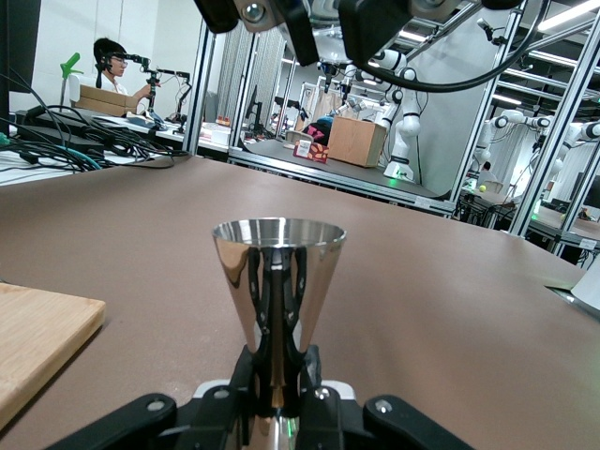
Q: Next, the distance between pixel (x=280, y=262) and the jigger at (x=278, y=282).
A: About 7 mm.
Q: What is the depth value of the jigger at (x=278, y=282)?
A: About 108 mm.
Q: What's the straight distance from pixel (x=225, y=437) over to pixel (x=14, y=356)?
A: About 184 mm.
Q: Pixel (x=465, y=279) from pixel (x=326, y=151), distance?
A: About 1876 mm.
